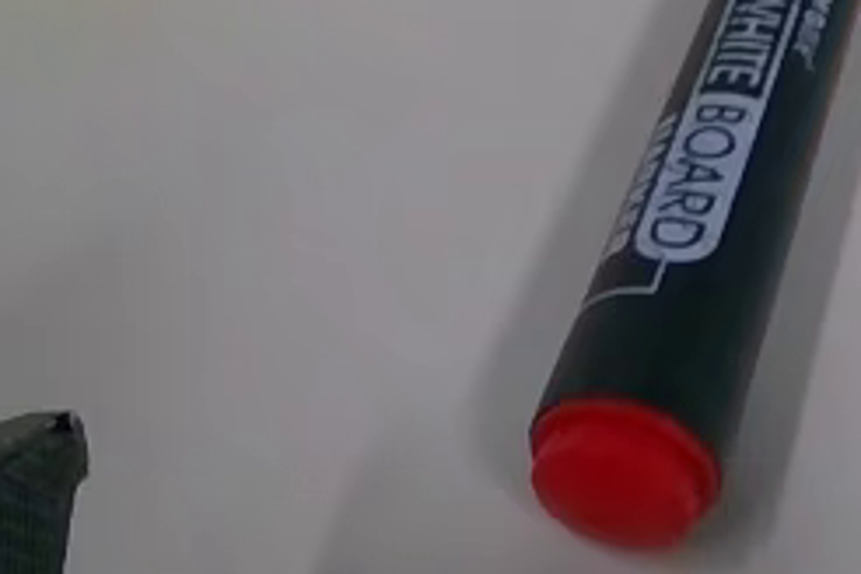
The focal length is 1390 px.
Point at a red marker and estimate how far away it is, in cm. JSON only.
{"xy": [638, 414], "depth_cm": 12.8}
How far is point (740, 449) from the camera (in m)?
0.147
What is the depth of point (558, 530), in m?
0.140
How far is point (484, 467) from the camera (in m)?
0.144
